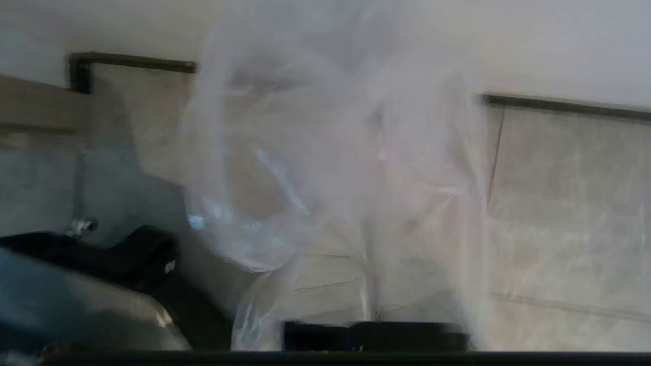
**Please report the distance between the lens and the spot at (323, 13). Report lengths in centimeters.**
32.6 centimeters

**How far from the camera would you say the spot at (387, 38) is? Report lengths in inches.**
14.8 inches

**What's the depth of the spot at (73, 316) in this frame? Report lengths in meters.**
0.427 meters

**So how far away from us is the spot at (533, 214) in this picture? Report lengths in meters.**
0.622 meters

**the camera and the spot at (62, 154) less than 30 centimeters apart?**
no

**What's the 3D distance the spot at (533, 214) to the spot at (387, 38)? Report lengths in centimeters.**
46.2 centimeters

